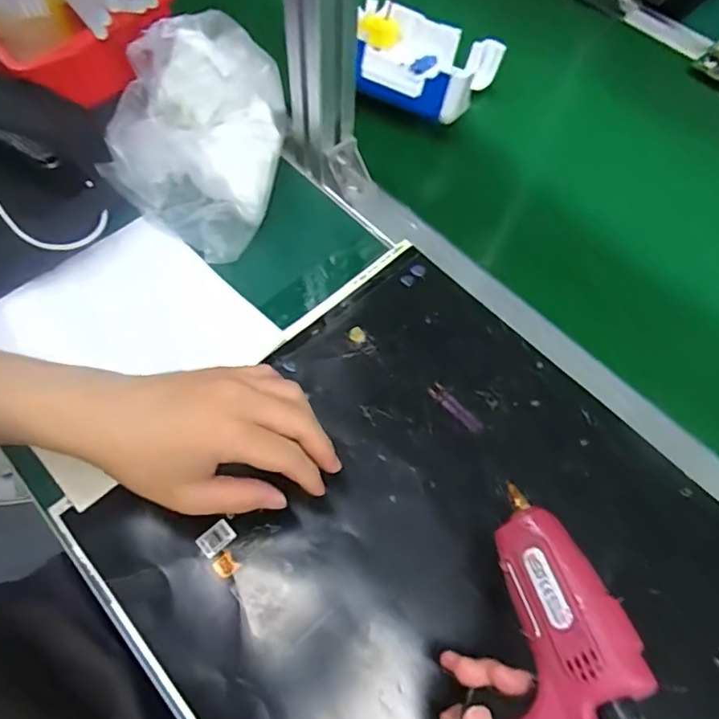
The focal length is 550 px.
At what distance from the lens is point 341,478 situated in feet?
1.321

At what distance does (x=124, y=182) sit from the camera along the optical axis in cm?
47.8

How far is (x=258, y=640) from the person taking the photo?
1.144 ft

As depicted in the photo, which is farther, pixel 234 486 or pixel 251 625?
pixel 251 625

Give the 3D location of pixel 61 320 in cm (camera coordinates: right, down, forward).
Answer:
(-26.0, -3.4, 47.0)

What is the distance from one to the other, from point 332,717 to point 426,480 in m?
0.162

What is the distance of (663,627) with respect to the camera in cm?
36.3

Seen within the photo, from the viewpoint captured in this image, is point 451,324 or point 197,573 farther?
point 451,324

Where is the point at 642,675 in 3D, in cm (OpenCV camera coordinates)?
(12.6, 14.1, 24.7)

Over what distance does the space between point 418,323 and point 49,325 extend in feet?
1.049

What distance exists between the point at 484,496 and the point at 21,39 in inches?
26.42

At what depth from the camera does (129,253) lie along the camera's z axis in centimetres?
47.4

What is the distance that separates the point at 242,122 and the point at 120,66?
146 millimetres

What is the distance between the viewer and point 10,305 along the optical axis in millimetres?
456

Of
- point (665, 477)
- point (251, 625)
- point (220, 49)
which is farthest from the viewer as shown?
point (220, 49)

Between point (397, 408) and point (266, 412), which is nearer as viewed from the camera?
point (266, 412)

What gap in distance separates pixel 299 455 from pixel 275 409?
3.0 centimetres

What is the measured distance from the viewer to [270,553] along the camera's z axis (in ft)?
1.232

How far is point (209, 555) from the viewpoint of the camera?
1.222ft

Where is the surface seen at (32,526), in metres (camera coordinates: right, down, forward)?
(-0.467, 0.239, 0.767)

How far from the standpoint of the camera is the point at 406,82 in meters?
0.581

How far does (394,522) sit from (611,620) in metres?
0.156

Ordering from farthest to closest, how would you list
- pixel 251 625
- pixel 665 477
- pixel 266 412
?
pixel 665 477
pixel 251 625
pixel 266 412
